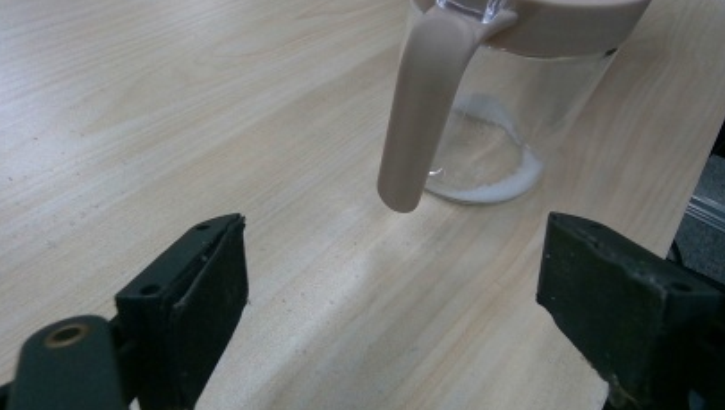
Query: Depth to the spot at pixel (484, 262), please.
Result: 16.2 cm
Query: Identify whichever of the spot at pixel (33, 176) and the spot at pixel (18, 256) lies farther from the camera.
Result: the spot at pixel (33, 176)
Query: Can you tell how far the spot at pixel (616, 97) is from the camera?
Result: 24.8 cm
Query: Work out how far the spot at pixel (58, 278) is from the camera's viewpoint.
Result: 14.4 cm
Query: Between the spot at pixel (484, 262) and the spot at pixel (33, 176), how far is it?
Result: 20.1 cm
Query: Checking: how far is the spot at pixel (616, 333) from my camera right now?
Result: 7.1 cm
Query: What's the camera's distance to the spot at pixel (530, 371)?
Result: 13.6 cm
